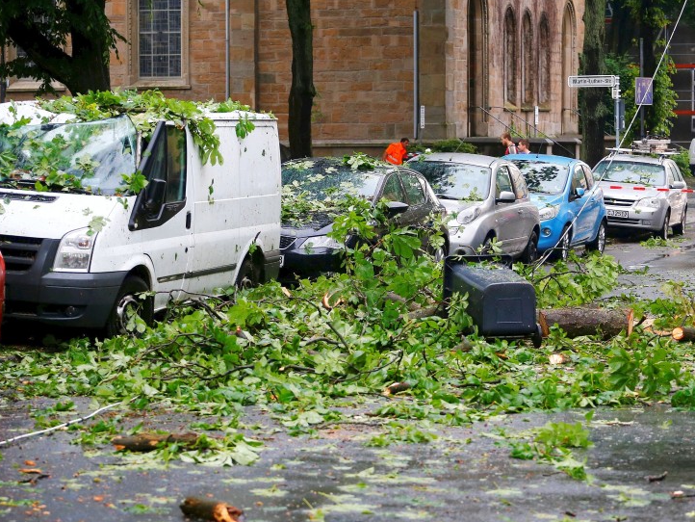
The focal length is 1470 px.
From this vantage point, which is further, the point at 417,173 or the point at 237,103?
the point at 417,173

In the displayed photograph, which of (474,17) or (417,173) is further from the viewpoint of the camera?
(474,17)

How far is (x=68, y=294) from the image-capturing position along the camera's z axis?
11.6 meters

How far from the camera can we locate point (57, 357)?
1138 cm

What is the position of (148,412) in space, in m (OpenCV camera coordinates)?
(-1.25, 0.95, 9.21)

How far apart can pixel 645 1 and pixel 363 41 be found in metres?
16.8

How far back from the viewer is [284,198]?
17.2m

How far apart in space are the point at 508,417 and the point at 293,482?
2.36 metres

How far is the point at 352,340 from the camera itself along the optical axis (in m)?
11.3

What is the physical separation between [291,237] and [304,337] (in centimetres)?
460

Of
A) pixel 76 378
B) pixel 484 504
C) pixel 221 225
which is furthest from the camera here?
pixel 221 225

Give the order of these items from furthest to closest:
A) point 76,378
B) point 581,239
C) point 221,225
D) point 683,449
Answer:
point 581,239
point 221,225
point 76,378
point 683,449

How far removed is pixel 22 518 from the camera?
249 inches

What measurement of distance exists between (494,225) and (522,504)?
13473 mm

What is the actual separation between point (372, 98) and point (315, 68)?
169 cm

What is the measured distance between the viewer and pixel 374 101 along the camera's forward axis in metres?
37.9

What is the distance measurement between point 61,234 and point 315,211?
5.47 metres

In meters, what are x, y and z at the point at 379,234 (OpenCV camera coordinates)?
(0.36, -0.30, 16.42)

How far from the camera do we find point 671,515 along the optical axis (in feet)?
21.3

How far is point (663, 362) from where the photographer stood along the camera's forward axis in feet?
32.4

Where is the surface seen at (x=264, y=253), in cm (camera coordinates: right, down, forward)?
(-85, -7, 1499)

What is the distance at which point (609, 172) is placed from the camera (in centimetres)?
2971

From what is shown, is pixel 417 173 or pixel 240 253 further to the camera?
pixel 417 173
